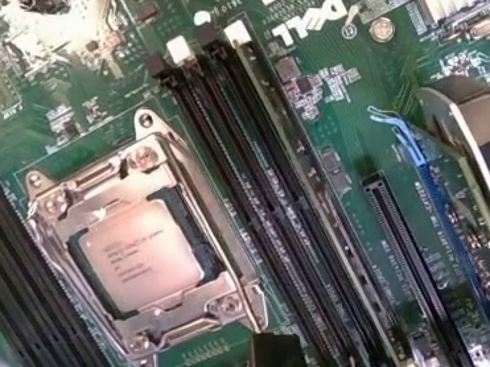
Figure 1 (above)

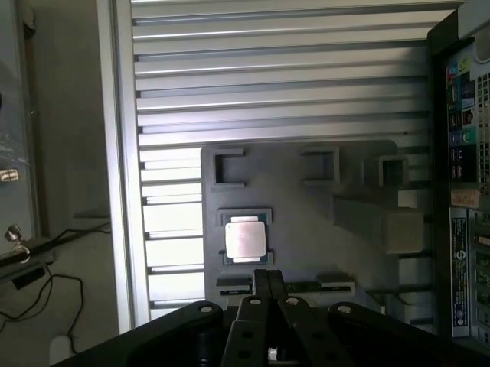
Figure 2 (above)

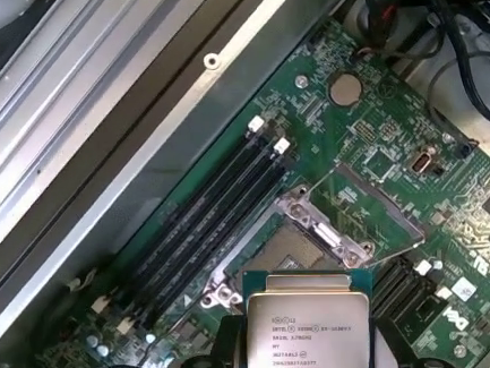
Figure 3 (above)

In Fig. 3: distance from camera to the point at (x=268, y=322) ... 14 cm.
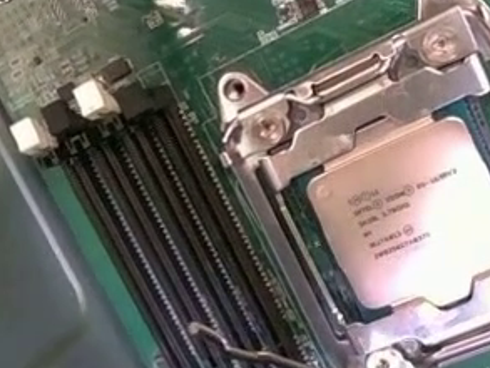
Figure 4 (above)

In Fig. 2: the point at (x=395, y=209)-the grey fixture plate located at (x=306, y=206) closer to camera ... The point at (x=395, y=209).
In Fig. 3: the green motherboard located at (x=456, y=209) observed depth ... 28 cm.
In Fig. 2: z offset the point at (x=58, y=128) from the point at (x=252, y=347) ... 105 cm.
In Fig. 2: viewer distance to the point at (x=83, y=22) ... 112 cm.
